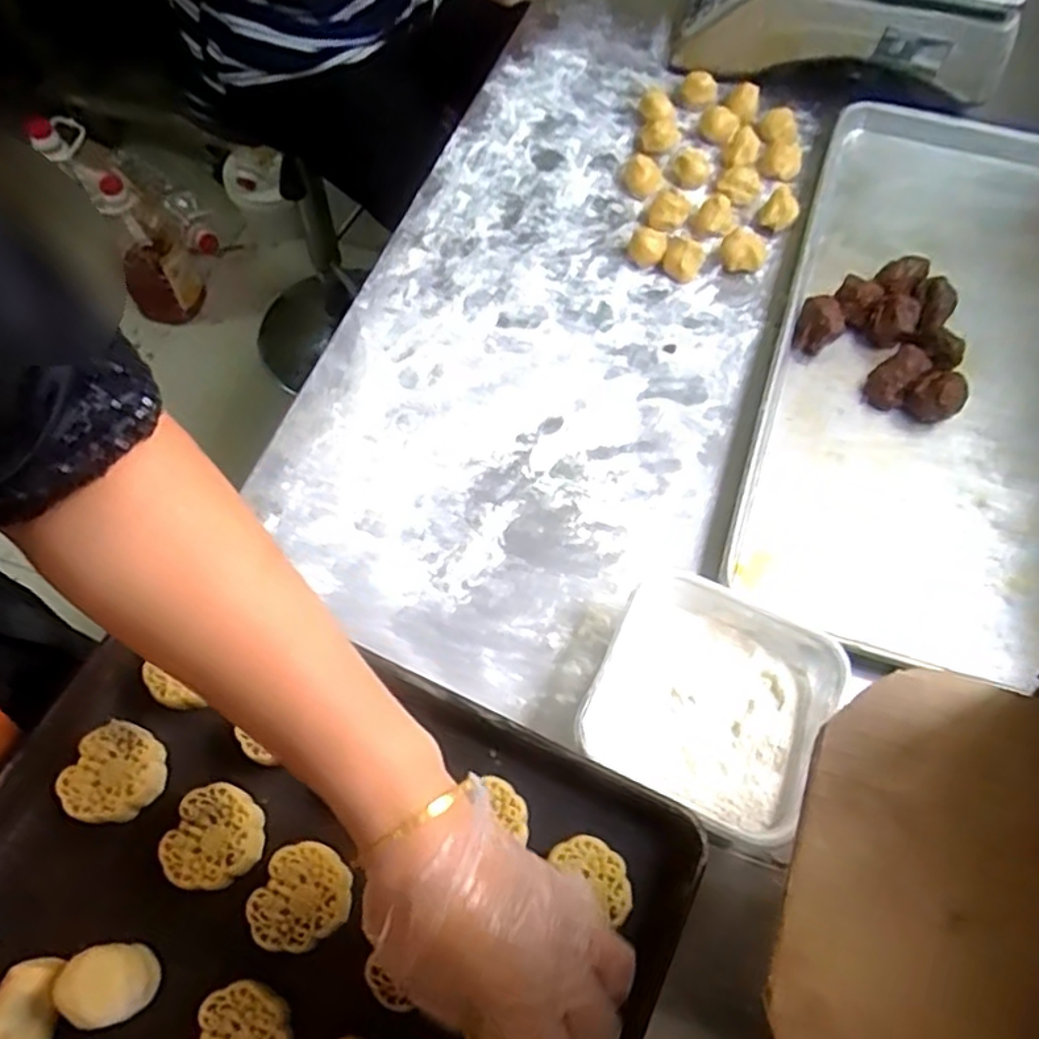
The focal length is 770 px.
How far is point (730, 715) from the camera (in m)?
0.514
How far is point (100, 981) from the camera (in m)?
0.408
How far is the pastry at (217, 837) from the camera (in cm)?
46.8
